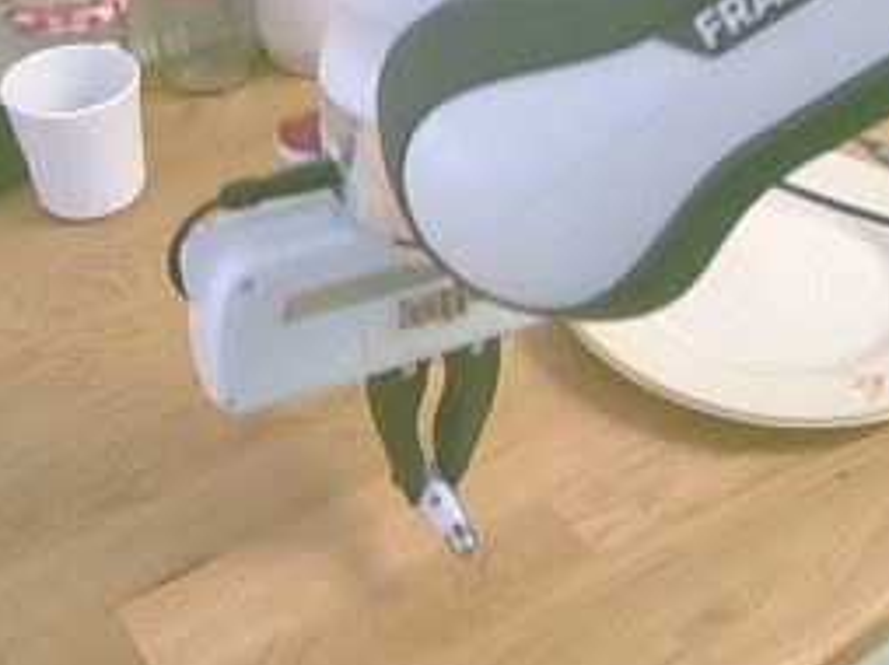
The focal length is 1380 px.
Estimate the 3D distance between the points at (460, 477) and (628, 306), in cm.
27.5
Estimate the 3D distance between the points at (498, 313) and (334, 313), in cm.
7.2
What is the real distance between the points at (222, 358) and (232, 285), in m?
0.033
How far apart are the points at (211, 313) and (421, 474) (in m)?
0.151
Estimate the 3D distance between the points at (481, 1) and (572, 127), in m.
0.039
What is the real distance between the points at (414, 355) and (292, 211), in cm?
9.2
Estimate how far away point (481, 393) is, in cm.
58.2
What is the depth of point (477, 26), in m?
0.328
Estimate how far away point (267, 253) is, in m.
0.483
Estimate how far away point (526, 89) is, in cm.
32.1
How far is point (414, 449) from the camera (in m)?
0.585
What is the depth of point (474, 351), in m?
0.566
